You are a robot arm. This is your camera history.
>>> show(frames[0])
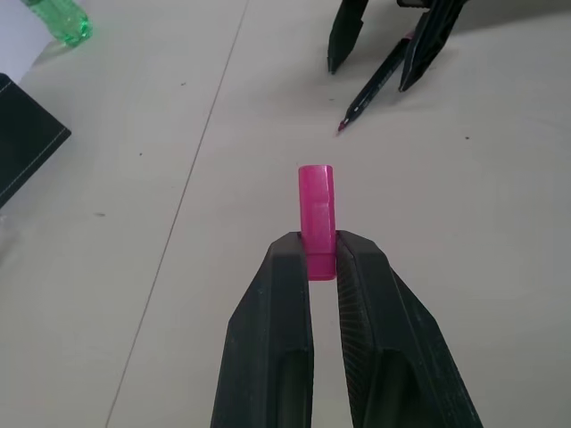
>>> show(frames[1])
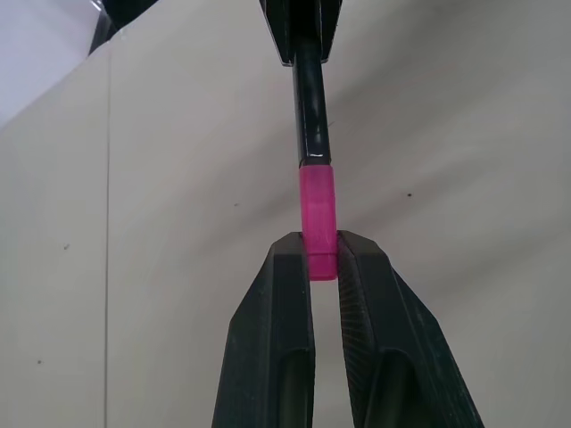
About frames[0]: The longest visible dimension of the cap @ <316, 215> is 32 millimeters.
